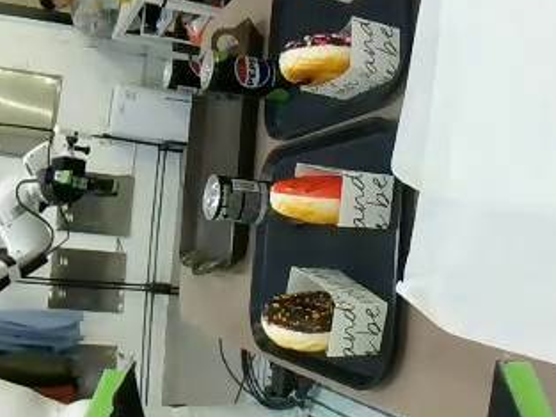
The camera is separated from pixel (160, 295) by 3.14 meters.
The vector from pixel (533, 270) to pixel (437, 110) has a length of 0.14 meters.
The image puts pixel (533, 270) at a depth of 0.38 meters.
In the comparison between pixel (118, 265) and pixel (437, 110), the closer to the camera is pixel (437, 110).
The distance from the camera to pixel (141, 100) comes out to 2.34 meters.
Taking depth into account, pixel (160, 295) and pixel (118, 265) are 0.26 meters apart.
In this image, the depth of pixel (25, 371) is roughly 2.93 meters.
The camera sees pixel (437, 157) at a depth of 0.46 meters.
